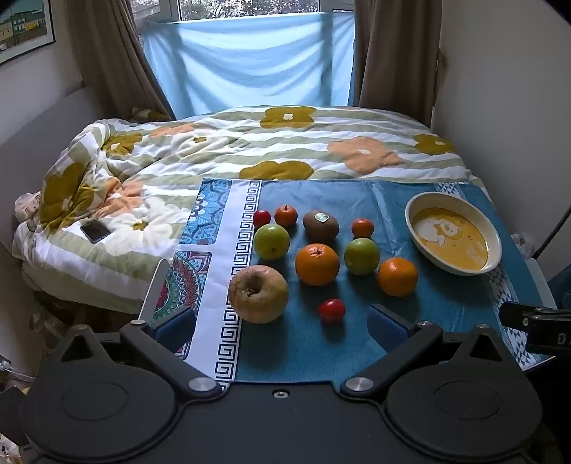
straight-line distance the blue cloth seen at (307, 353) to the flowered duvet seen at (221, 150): 96.6 cm
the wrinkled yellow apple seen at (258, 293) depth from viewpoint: 30.8 cm
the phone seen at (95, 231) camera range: 76.2 cm
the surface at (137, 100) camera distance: 141.4 cm
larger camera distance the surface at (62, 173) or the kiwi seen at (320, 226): the surface at (62, 173)
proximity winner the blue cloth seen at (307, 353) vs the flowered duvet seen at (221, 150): the blue cloth
